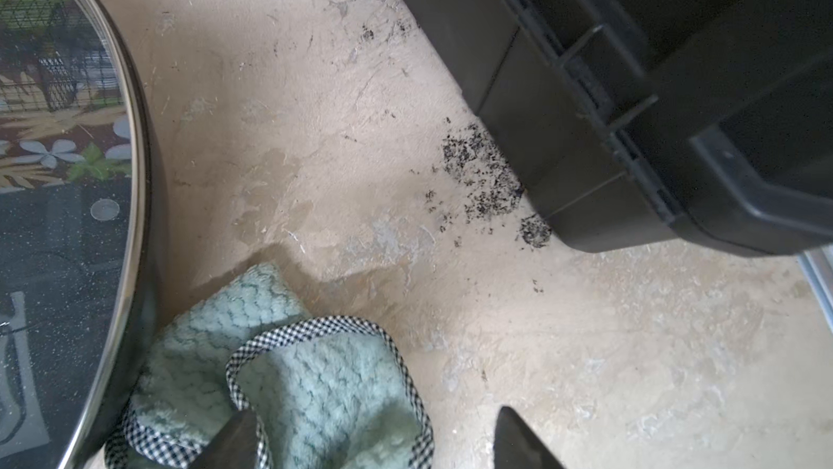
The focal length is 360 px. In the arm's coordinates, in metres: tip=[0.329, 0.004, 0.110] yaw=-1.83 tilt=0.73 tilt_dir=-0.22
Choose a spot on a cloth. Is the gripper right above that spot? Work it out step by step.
Cloth: at (319, 374)
Spot straight below the gripper: (378, 389)
Gap right in the image ≈ -0.028 m
Gap up in the image ≈ 0.005 m
Image right, in the arm's axes = (cos(yaw), sin(yaw)) = (cos(-1.83), sin(-1.83)) = (-0.256, -0.967)
Image up, in the arm's axes = (-sin(yaw), cos(yaw)) = (0.967, -0.256)
Move = gap right · image right + gap up · image up = -0.028 · (-0.256, -0.967) + 0.005 · (0.967, -0.256) = (0.012, 0.026) m
New position = tip + move = (0.329, 0.004) + (0.012, 0.026) = (0.341, 0.030) m
Distance to move = √(0.012² + 0.026²) = 0.029 m
Lined up (within 0.02 m)? 0.029 ≥ 0.02, so no
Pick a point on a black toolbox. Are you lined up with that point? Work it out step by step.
Black toolbox: at (659, 48)
Spot straight below the gripper: (378, 389)
Gap right in the image ≈ 0.080 m
Gap up in the image ≈ 0.096 m
Image right, in the arm's axes = (cos(yaw), sin(yaw)) = (cos(-1.83), sin(-1.83)) = (-0.256, -0.967)
Image up, in the arm's axes = (-sin(yaw), cos(yaw)) = (0.967, -0.256)
Move = gap right · image right + gap up · image up = 0.080 · (-0.256, -0.967) + 0.096 · (0.967, -0.256) = (0.072, -0.102) m
New position = tip + move = (0.329, 0.004) + (0.072, -0.102) = (0.401, -0.098) m
Distance to move = √(0.072² + (-0.102)²) = 0.125 m
Lined up (within 0.02 m)? 0.125 ≥ 0.02, so no
